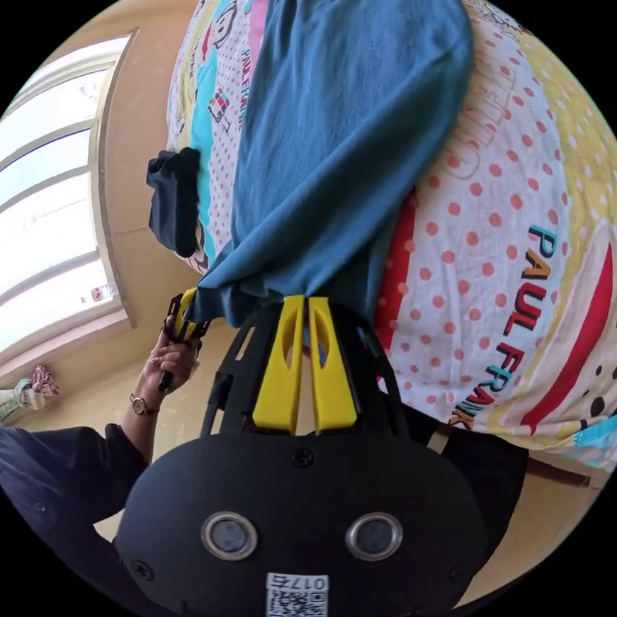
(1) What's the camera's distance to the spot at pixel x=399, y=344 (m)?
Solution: Approx. 0.156m.
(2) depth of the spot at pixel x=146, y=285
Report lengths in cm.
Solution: Approx. 90.9cm.
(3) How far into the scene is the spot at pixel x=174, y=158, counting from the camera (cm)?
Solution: Approx. 26.4cm.
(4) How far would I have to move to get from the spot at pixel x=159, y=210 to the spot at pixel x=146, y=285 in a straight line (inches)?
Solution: Approx. 30.9in.
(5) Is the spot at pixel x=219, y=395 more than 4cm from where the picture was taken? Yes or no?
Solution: Yes.
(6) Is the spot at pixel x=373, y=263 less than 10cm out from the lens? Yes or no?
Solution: No.
